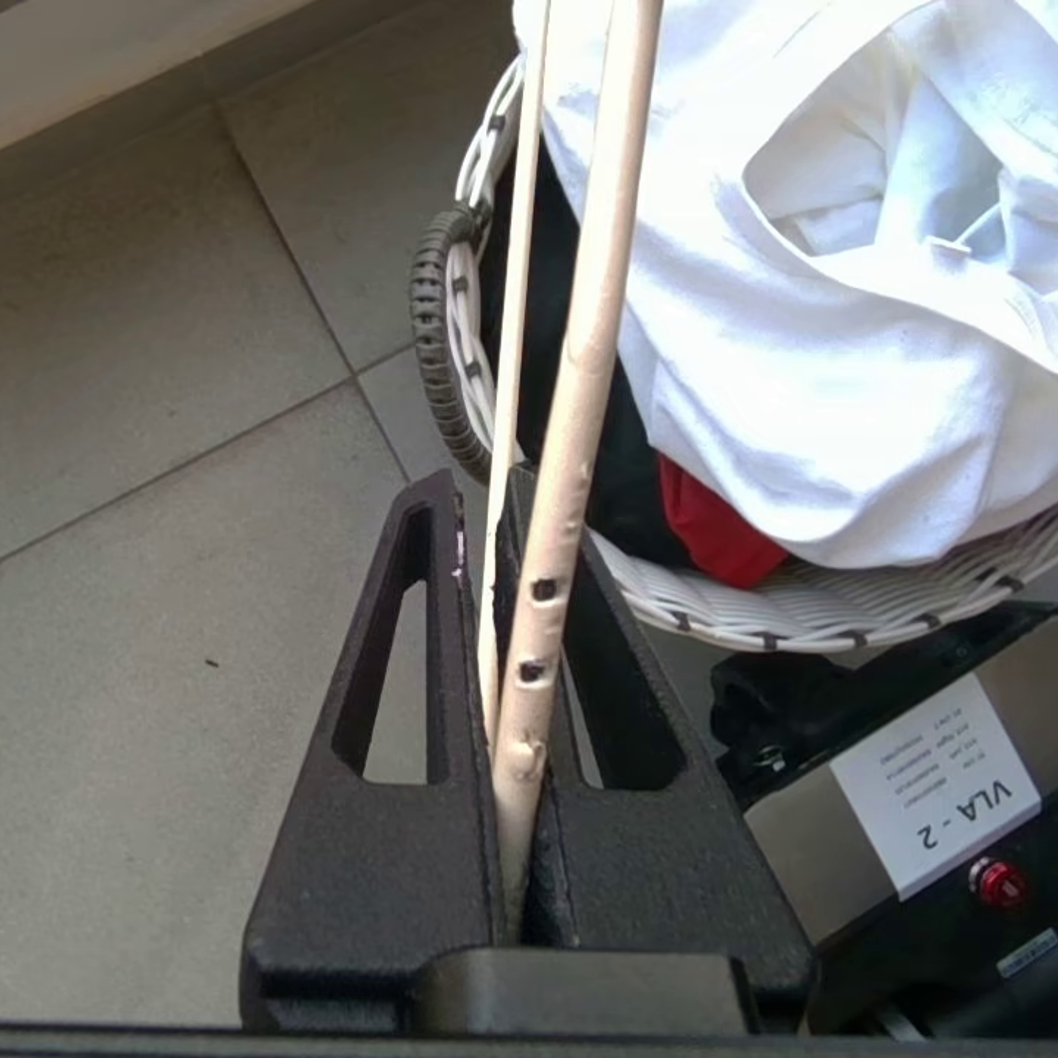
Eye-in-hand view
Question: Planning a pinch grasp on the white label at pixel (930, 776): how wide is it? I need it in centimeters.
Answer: The white label at pixel (930, 776): about 10.6 centimetres.

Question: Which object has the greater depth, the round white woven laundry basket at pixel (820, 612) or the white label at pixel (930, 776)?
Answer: The white label is further away.

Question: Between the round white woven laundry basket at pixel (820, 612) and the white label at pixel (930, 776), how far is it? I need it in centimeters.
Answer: I'd say 16.4 centimetres.

